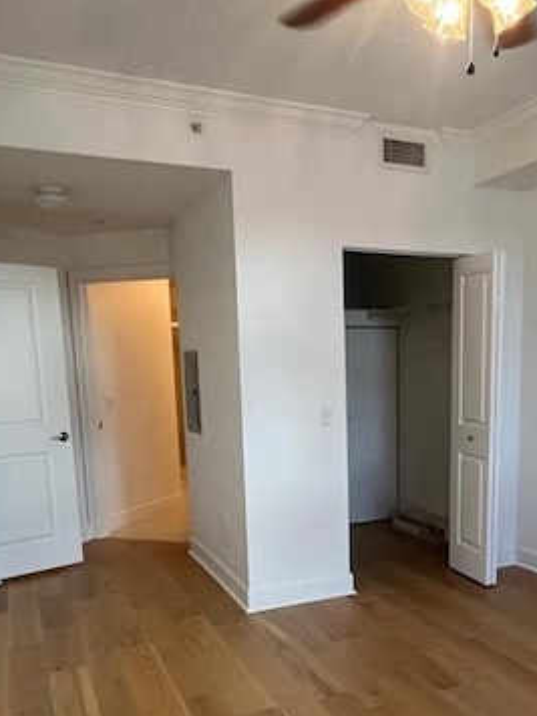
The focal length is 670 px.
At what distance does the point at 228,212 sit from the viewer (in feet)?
12.5

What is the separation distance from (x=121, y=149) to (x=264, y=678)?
8.38ft

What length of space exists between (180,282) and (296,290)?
4.29ft

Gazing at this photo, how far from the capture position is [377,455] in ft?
18.3

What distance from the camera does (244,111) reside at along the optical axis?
375cm

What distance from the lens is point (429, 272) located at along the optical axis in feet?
17.8

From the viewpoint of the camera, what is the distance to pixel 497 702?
2430 millimetres

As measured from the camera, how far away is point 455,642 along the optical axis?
3.04 metres

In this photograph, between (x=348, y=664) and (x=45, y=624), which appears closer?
(x=348, y=664)

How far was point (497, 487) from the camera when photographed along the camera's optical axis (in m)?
3.95

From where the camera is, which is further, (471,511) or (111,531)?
(111,531)

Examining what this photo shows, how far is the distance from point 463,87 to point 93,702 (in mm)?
3298

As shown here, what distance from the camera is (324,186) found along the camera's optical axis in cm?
394

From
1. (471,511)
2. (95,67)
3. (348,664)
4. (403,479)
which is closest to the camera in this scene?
(348,664)

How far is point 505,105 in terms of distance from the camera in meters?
3.72

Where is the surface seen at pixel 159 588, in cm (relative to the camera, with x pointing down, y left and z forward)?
(147, 65, 413)

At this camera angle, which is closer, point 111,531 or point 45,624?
point 45,624

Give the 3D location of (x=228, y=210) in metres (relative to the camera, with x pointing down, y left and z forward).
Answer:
(-0.71, 0.17, 3.82)

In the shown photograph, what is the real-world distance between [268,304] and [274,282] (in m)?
0.12

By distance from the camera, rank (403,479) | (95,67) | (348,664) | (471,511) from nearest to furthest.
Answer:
(348,664), (95,67), (471,511), (403,479)

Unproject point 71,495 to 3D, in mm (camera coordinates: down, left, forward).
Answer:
(1017, 1327, 4807)

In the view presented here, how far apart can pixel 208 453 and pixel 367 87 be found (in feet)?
7.53

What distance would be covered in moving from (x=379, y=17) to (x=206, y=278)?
185 cm
